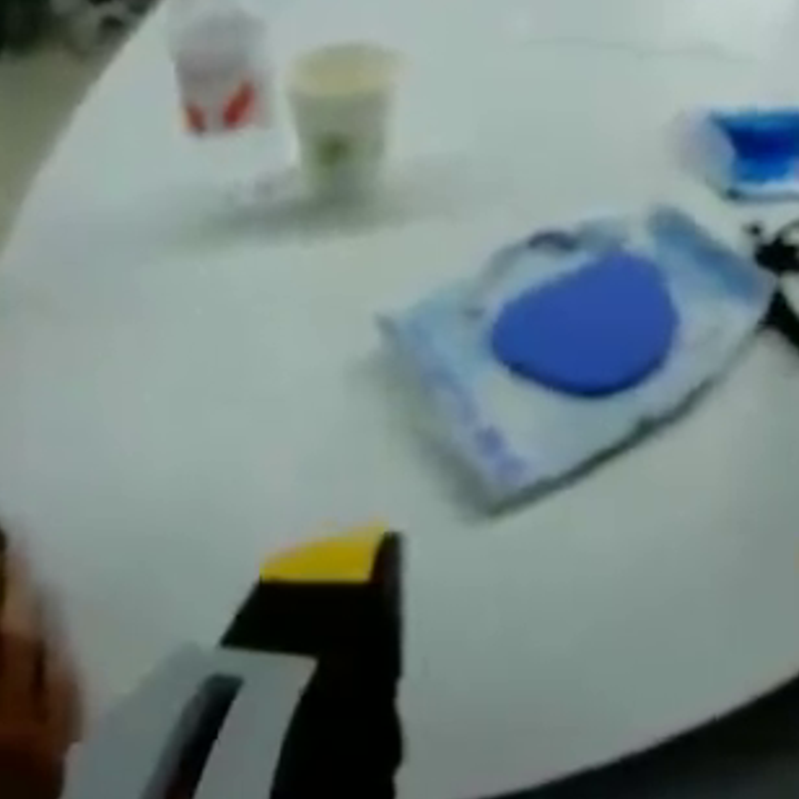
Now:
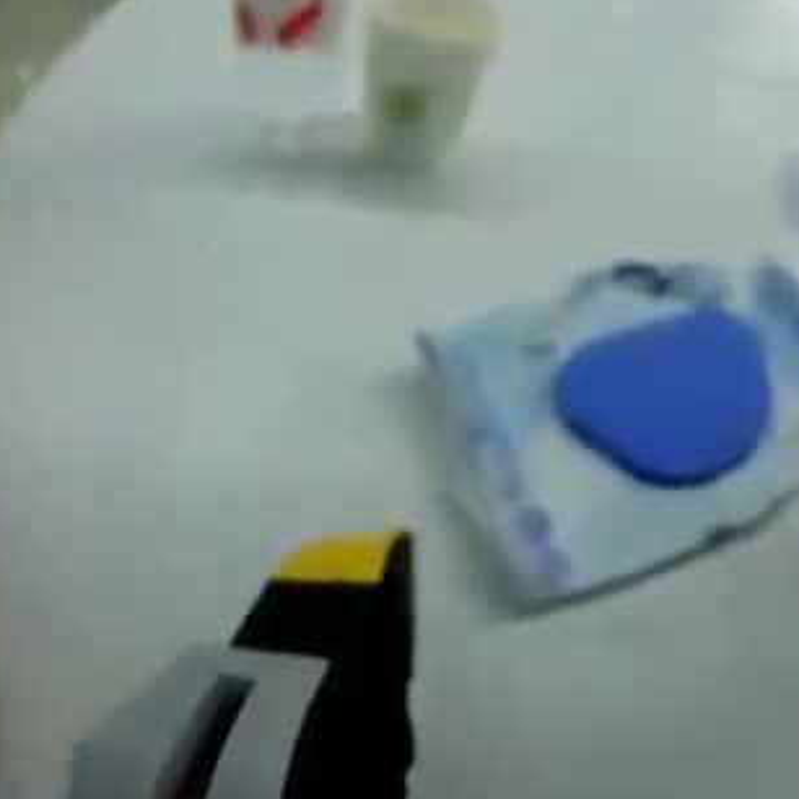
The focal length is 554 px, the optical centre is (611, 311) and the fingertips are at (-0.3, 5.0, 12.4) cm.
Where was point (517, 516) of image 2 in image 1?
[474, 436]
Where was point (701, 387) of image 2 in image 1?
[613, 315]
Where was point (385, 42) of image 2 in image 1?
[306, 107]
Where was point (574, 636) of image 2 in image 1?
[536, 526]
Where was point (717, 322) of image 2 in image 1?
[621, 264]
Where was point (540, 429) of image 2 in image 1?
[484, 369]
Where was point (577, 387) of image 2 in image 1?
[509, 335]
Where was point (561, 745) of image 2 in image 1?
[542, 614]
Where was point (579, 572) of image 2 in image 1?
[532, 470]
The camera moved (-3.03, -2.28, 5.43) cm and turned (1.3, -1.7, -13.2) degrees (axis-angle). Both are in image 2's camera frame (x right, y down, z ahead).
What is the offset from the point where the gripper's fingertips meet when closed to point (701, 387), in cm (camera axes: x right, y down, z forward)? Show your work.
In image 1: (613, 315)
Lens distortion: small
Corrected for the turn = (613, 315) rotated by (-1.3, 1.7, 13.2) degrees = (627, 330)
Shift in x = 627 - 701 = -74 px
Pixels from centre = 627 - 611 = 16 px
Depth = (focal length * move right - pixels from centre * move ahead) / shift = (554 * (-3.03) - 16 * 5.43) / (-74) = (-1678.62 - 86.88) / (-74) = -1765.5 / (-74) = 23.9 cm
Right of the camera = (x - centre x) * depth / focal length = (701 - 611) * 23.9 / 554 = 3.9 cm
Down from the camera = (y - centre y) * depth / focal length = (387 - 311) * 23.9 / 554 = 3.3 cm
Offset = (right, down, depth) - fingertips = (3.9, 3.3, 23.9) - (-0.3, 5.0, 12.4) = (4.2, -1.7, 11.5) cm
Between the fingers? no
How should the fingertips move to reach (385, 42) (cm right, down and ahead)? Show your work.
In image 1: (306, 107)
Lens distortion: too large to triangulate
Depth: about 19.5 cm
Right of the camera: about -9.3 cm
Down from the camera: about -11.0 cm
Offset = (right, down, depth) - fingertips = (-9.3, -11.0, 19.5) - (-0.3, 5.0, 12.4) = (-9.0, -16.0, 7.1) cm
Between the fingers? no
